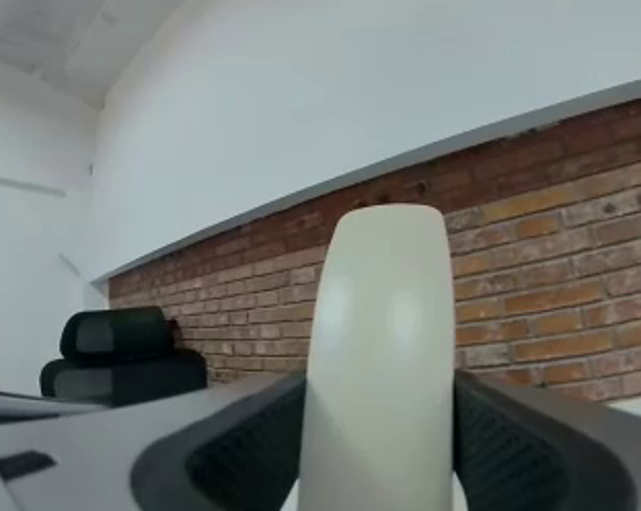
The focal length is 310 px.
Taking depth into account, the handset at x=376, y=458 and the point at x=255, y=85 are 1227 mm apart.
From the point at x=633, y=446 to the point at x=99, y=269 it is 2658 mm.
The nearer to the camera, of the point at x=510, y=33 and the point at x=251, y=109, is the point at x=510, y=33.
